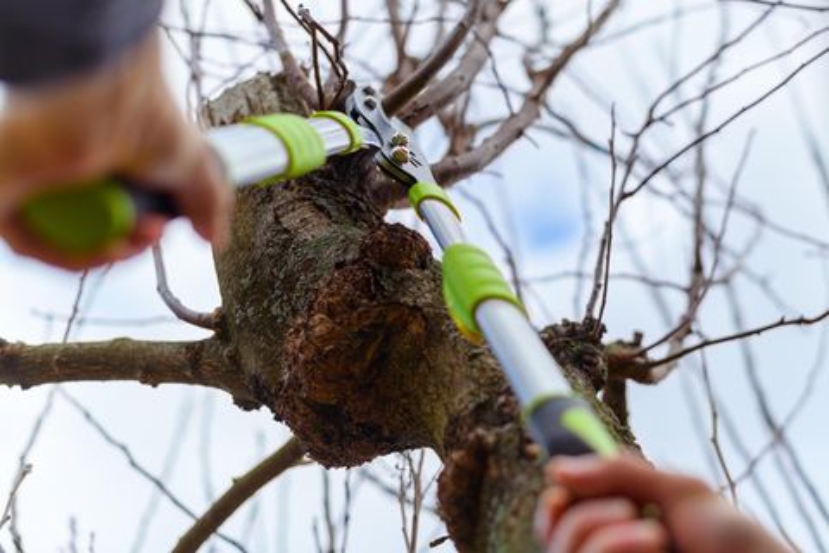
Pick the nearer of point column 403, row 253 and the bare twig at column 173, row 299.
Point column 403, row 253
What's the distance from my viewpoint to point column 301, row 199?
1.54 m
Checking: how far is point column 68, row 26 from my camera right now?
0.76 m
Is distance camera to point column 365, row 315 smaller than 0.61 m? Return a boolean.
False
